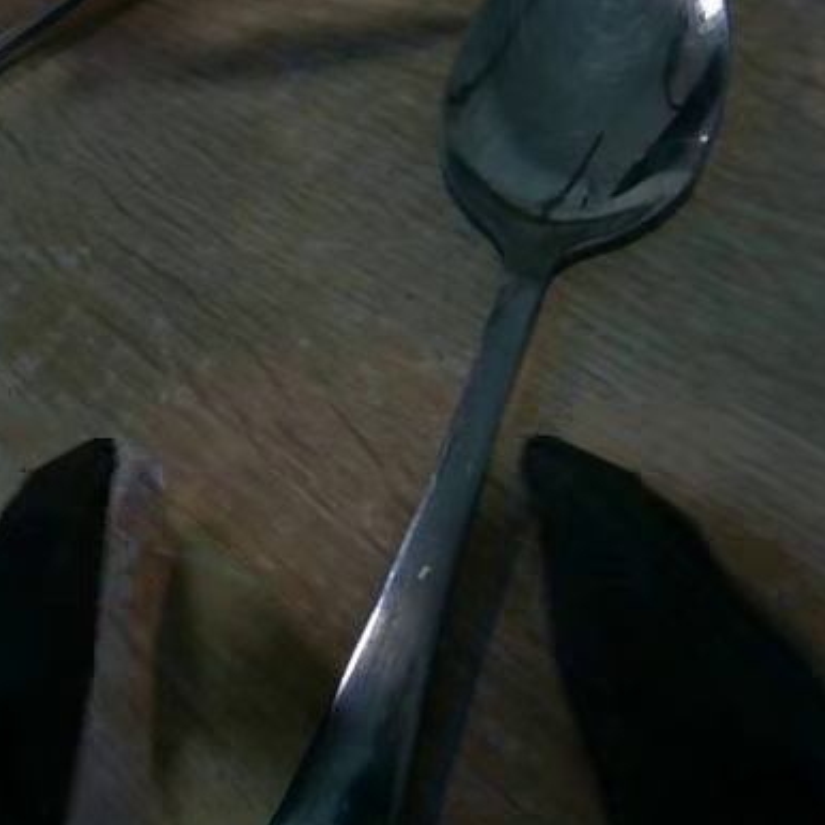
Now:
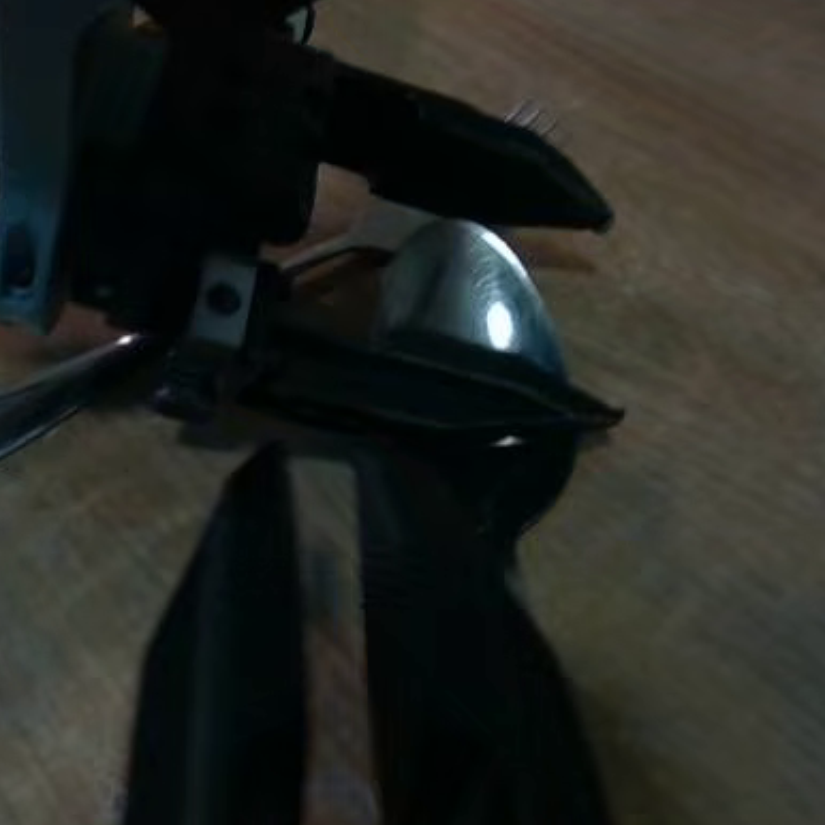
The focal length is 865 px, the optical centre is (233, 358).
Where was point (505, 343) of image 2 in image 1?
moved
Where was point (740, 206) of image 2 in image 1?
out of view
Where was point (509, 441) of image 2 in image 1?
moved
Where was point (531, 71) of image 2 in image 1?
out of view
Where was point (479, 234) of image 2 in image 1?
moved
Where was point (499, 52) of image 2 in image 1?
out of view
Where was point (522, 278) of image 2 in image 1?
moved
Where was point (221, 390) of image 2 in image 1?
moved
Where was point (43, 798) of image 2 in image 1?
out of view
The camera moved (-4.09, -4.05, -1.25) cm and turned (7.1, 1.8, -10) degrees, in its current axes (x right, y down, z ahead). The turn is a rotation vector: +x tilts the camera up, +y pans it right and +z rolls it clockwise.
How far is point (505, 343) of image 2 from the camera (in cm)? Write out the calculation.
Same point in image 1: it moved, so can't triangulate
Depth by eye ≈ 16.3 cm
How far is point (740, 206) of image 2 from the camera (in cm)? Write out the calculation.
Same point in image 1: out of view, so can't triangulate
Depth by eye ≈ 21.4 cm
